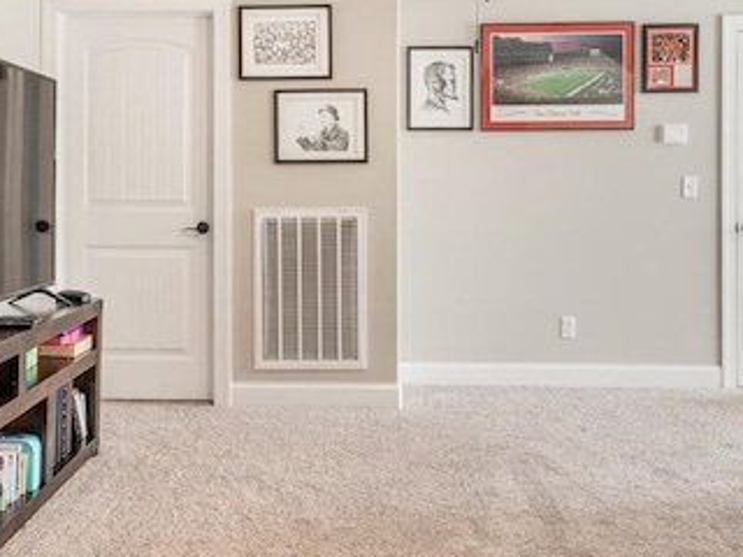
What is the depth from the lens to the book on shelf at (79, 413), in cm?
314.8
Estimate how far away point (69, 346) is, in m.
3.00
